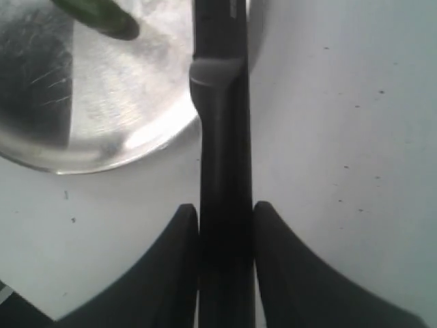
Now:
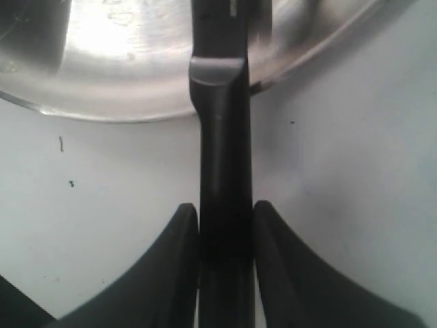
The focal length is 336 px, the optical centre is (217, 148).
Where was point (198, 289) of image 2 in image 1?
on the gripper
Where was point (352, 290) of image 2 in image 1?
on the gripper
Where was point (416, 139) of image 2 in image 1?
[262, 161]
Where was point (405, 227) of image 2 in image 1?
hidden
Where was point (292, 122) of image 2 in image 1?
[196, 162]
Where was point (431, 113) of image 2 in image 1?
[266, 146]
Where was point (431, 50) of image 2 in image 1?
[258, 114]
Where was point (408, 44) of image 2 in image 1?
hidden
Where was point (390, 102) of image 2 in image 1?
hidden
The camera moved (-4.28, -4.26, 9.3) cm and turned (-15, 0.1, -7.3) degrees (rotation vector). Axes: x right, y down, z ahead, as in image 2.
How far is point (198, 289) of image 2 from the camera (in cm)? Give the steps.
Same point in image 1: it moves with the camera, so can't triangulate
Estimated depth ≈ 10.5 cm
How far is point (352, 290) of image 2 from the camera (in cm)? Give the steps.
Same point in image 1: it moves with the camera, so can't triangulate
Estimated depth ≈ 6.7 cm
